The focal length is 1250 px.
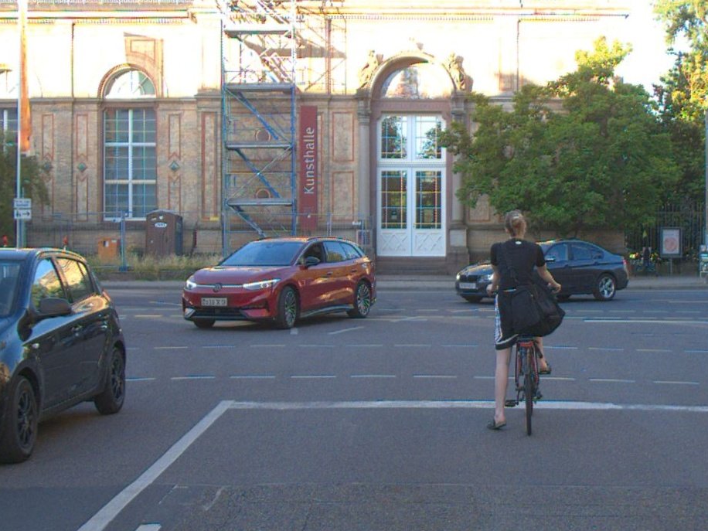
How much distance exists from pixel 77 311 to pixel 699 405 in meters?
5.86

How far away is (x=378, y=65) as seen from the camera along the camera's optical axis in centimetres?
4721

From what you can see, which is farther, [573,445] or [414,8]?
[414,8]

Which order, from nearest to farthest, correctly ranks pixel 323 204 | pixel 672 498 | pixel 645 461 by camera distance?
pixel 672 498
pixel 645 461
pixel 323 204

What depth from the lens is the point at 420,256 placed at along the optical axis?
48.0 metres

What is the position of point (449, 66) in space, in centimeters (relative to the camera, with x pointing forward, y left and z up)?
(4702, -360, 721)

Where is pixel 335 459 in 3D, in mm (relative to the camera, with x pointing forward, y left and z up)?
(8912, 123, -1314)

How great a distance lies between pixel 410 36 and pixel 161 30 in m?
9.70

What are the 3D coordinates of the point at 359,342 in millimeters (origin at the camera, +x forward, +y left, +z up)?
(18867, -90, -1098)

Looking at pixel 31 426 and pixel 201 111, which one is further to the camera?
pixel 201 111

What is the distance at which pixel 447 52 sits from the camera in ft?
156

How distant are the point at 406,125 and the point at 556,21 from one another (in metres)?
6.89

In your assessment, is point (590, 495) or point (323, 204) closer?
point (590, 495)

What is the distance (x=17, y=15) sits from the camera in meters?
49.0

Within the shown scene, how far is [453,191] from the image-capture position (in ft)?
155

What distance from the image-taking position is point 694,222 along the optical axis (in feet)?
161

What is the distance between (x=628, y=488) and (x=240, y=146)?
128 ft

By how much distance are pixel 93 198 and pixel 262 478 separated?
1664 inches

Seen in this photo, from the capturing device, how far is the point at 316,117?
146 feet

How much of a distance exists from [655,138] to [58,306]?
1515 inches

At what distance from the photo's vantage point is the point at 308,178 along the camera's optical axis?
44.4m

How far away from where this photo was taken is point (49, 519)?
7.12 meters

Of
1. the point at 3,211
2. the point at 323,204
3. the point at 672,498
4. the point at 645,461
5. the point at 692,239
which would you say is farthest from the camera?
the point at 692,239
